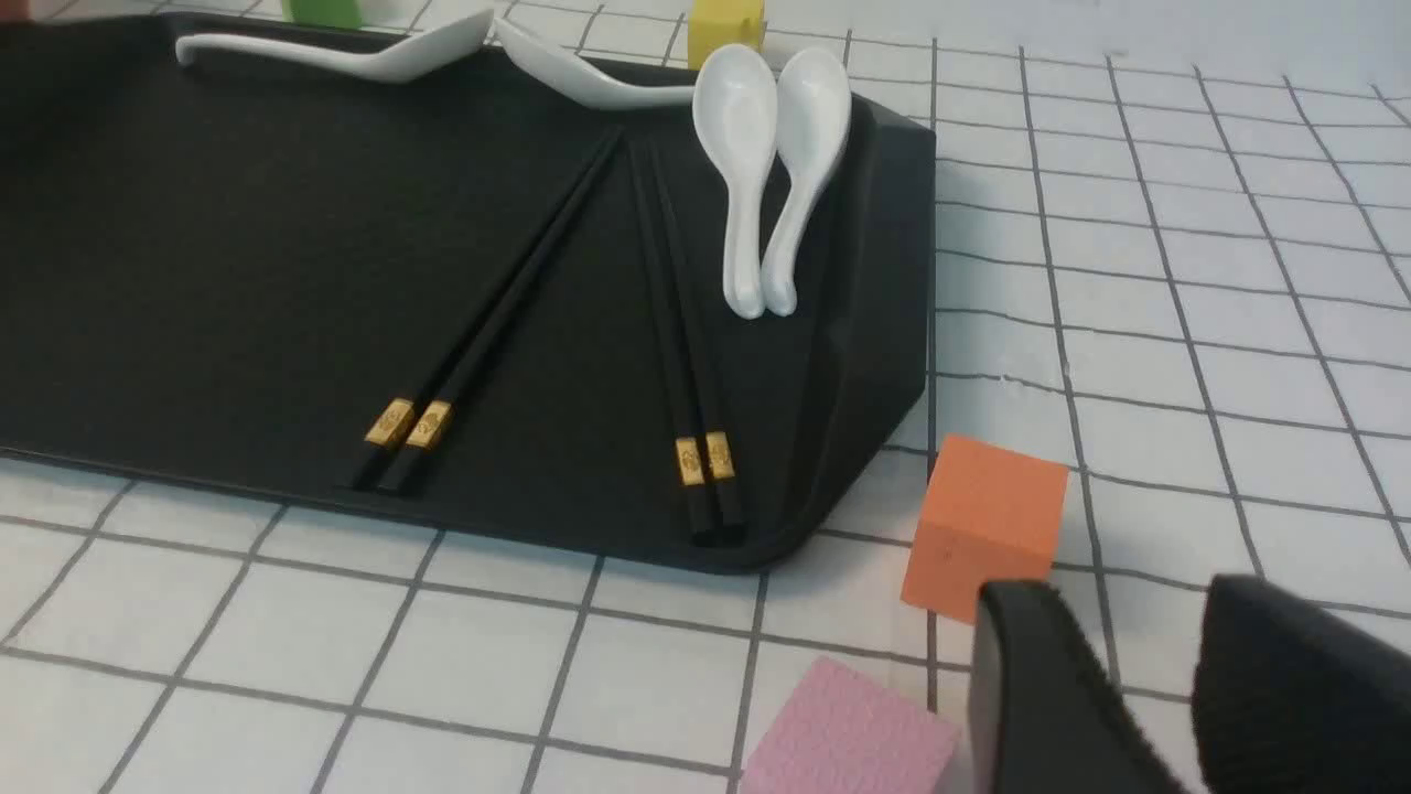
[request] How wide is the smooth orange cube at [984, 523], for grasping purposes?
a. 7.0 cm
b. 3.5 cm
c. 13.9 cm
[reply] b. 3.5 cm
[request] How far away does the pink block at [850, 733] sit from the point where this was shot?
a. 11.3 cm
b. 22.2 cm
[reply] b. 22.2 cm
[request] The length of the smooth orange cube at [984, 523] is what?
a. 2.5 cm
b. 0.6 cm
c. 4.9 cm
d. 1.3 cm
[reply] c. 4.9 cm
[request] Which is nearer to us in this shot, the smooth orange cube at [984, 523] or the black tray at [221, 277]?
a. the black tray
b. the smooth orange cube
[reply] b. the smooth orange cube
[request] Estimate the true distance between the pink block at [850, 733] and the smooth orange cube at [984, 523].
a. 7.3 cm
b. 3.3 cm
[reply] a. 7.3 cm
